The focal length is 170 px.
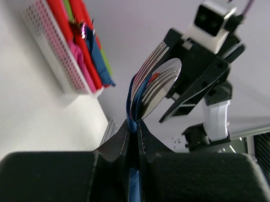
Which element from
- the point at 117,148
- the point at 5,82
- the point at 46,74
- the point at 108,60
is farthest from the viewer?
the point at 108,60

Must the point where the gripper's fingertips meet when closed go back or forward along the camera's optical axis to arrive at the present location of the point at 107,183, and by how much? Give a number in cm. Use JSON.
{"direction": "back", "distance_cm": 10.1}

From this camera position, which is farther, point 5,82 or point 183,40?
point 5,82

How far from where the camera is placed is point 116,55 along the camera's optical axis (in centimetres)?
77.5

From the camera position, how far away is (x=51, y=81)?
508 mm

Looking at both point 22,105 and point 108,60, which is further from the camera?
point 108,60

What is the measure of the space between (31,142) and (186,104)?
0.354 meters

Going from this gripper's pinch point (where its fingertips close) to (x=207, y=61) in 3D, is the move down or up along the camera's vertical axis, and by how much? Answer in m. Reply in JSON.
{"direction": "up", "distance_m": 0.082}

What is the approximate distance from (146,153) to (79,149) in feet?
1.744

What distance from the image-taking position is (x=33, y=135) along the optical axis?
0.389 metres

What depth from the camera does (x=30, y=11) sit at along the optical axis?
436mm

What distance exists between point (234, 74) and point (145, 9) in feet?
1.661

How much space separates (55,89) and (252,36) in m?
0.808

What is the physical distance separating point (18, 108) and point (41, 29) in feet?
0.762

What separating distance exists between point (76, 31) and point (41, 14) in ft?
0.299

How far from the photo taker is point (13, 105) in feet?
1.183

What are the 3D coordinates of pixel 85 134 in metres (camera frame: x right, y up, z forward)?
(-0.190, -0.113, 0.615)

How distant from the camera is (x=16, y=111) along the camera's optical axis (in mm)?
363

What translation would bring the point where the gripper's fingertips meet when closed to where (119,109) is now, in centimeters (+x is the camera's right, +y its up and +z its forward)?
(-8.6, -1.3, 74.5)

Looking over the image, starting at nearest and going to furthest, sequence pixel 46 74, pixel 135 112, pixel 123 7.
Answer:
pixel 135 112, pixel 46 74, pixel 123 7

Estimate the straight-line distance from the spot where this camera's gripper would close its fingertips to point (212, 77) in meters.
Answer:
0.149

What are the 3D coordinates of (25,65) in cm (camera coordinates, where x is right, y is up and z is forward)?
(-28.7, 10.0, 42.6)

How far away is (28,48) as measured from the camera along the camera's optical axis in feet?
1.494

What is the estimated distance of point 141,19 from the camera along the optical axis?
707 mm

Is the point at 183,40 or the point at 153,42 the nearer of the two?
the point at 183,40

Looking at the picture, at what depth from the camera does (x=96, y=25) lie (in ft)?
2.380

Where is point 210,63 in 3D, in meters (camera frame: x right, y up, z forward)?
(0.111, 0.060, 0.246)
